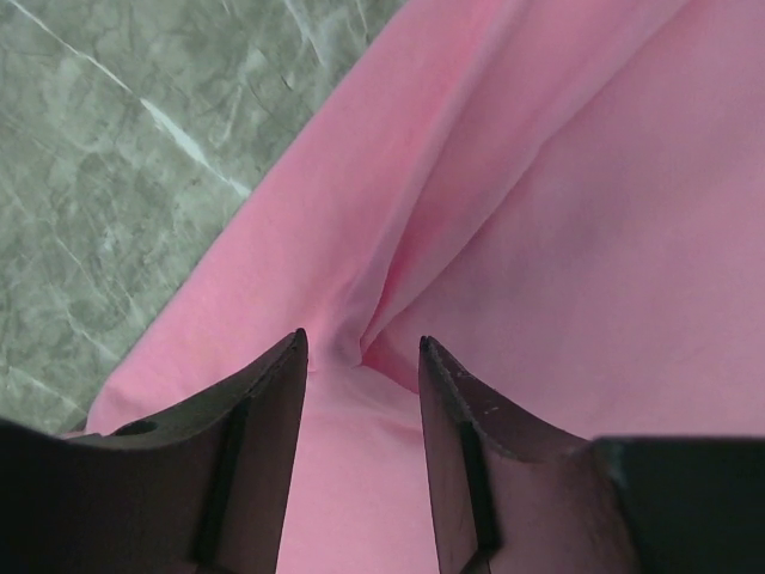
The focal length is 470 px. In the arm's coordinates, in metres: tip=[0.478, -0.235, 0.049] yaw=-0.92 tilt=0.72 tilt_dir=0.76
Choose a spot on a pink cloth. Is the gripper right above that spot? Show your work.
Pink cloth: at (527, 185)
Going straight down, the gripper lands at: (371, 328)
Offset right in the picture ≈ 0.053 m
Offset up in the picture ≈ 0.051 m
Picture right, in the arm's axes = (cos(yaw), sin(yaw)) = (cos(-0.92), sin(-0.92)) = (0.606, -0.796)
Picture up, in the arm's axes = (-sin(yaw), cos(yaw)) = (0.796, 0.606)
Move = offset right × picture right + offset up × picture up = 0.053 × (0.606, -0.796) + 0.051 × (0.796, 0.606) = (0.073, -0.011) m
New position = tip + move = (0.478, -0.235) + (0.073, -0.011) = (0.551, -0.246) m
Length of the move = √(0.073² + (-0.011)²) = 0.074 m
Lined up (within 0.02 m)? 0.074 ≥ 0.02, so no
